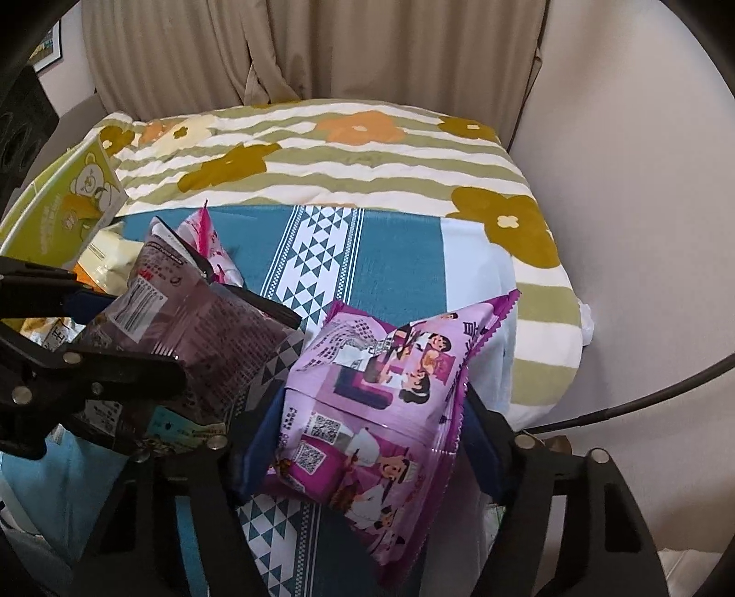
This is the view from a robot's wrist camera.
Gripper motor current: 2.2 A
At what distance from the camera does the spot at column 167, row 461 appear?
6 cm
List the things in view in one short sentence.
There are snack packets, a green box-like container with a cartoon bear, black grippers, a blue patterned cloth, a floral striped cover, beige curtains and a black cable.
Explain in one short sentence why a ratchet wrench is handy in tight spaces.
It can turn a fastener with short back-and-forth swings without being lifted off and repositioned.
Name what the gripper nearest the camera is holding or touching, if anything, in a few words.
A purple cartoon-printed packet
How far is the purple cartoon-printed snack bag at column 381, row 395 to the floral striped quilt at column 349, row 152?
73 cm
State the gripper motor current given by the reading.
2.2 A
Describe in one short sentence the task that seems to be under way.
Robot grippers seem to be picking up and sorting packaged snacks on a cloth-covered table.
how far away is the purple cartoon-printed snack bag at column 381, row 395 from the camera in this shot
9 cm
